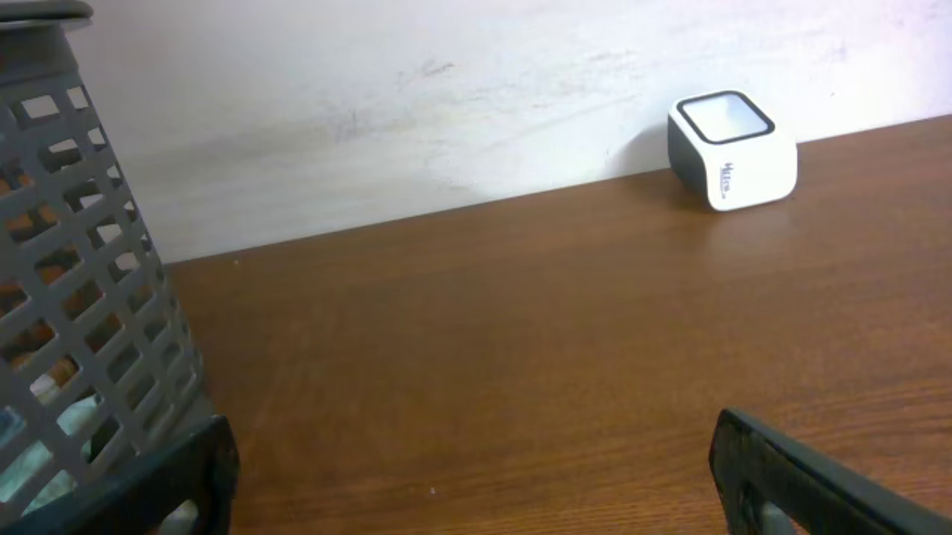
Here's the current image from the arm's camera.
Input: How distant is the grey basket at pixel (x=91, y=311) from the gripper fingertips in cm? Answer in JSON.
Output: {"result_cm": 25.8}
